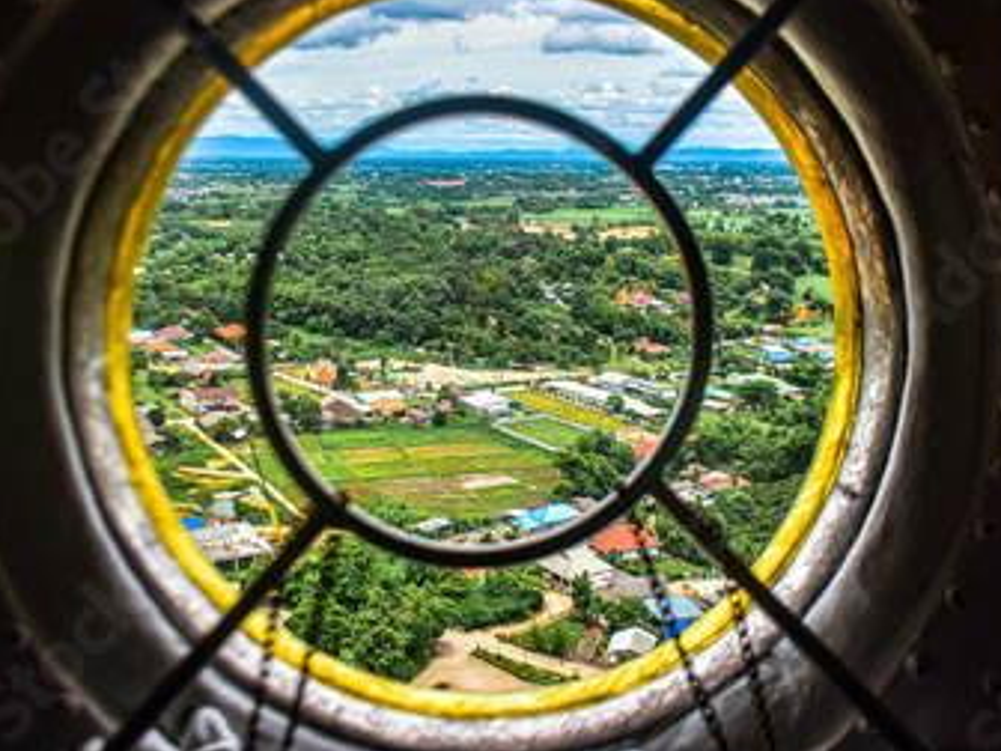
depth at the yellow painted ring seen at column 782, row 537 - 124.7 centimetres
